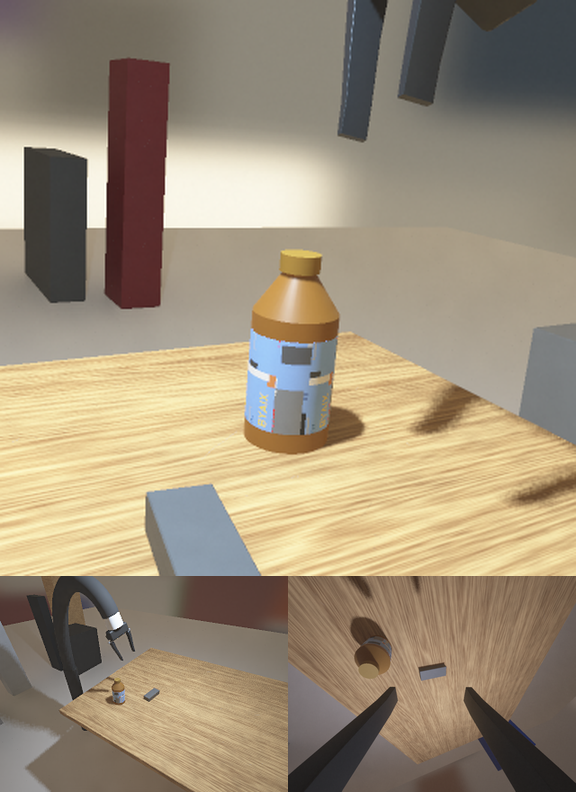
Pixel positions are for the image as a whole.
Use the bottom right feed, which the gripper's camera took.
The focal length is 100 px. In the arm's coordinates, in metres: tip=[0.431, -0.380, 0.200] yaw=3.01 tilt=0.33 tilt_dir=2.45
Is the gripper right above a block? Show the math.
Block: at (432, 672)
Going straight down, the gripper lands at: (409, 641)
Error right in the picture ≈ 0.065 m
Error up in the picture ≈ -0.101 m
Picture right, in the arm's axes = (cos(yaw), sin(yaw)) = (cos(3.01), sin(3.01)) = (-0.991, 0.131)
Picture up, in the arm's axes = (-sin(yaw), cos(yaw)) = (-0.131, -0.991)
Move = error right × picture right + error up × picture up = 0.065 × (-0.991, 0.131) + (-0.101) × (-0.131, -0.991) = (-0.051, 0.109) m
New position = tip + move = (0.431, -0.380) + (-0.051, 0.109) = (0.380, -0.271) m
Distance to move = √((-0.051)² + 0.109²) = 0.120 m
Lined up (within 0.02 m)? 0.120 ≥ 0.02, so no
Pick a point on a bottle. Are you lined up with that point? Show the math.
Bottle: at (373, 657)
Going straight down, the gripper lands at: (409, 641)
Error right in the picture ≈ -0.075 m
Error up in the picture ≈ 0.005 m (as if seen from straight overhead; perspective puts the point's pixel below the landing spot)
Picture right, in the arm's axes = (cos(yaw), sin(yaw)) = (cos(3.01), sin(3.01)) = (-0.991, 0.131)
Picture up, in the arm's axes = (-sin(yaw), cos(yaw)) = (-0.131, -0.991)
Move = error right × picture right + error up × picture up = -0.075 × (-0.991, 0.131) + 0.005 × (-0.131, -0.991) = (0.074, -0.015) m
New position = tip + move = (0.431, -0.380) + (0.074, -0.015) = (0.505, -0.395) m
Distance to move = √(0.074² + (-0.015)²) = 0.076 m
Lined up (within 0.02 m)? 0.076 ≥ 0.02, so no
